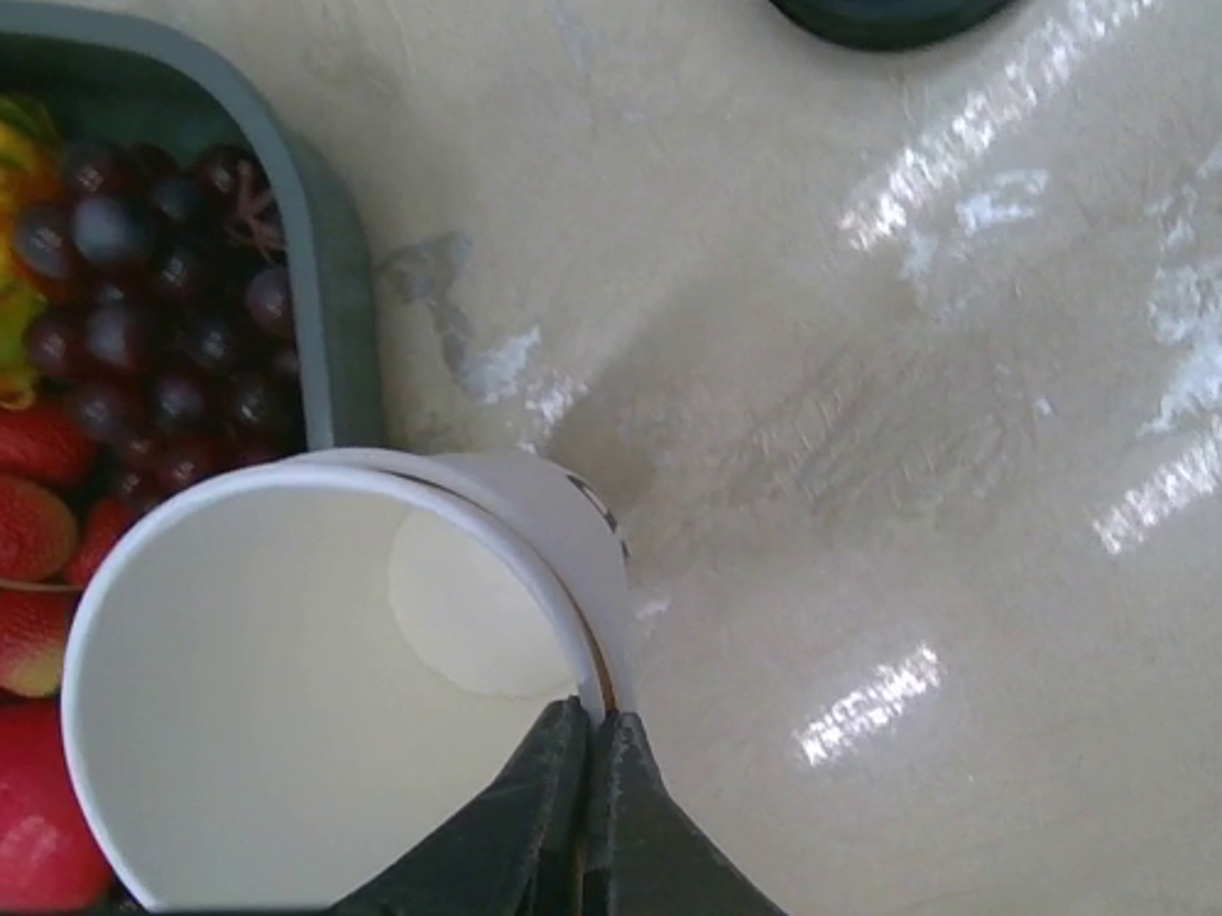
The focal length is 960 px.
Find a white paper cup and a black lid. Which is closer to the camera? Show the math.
White paper cup: pixel (324, 642), depth ≈ 19.5 cm
Black lid: pixel (863, 6), depth ≈ 23.6 cm
Compare the depths: 19.5 < 23.6
Answer: white paper cup
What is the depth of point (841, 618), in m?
0.308
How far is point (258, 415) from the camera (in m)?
0.275
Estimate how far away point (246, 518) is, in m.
0.158
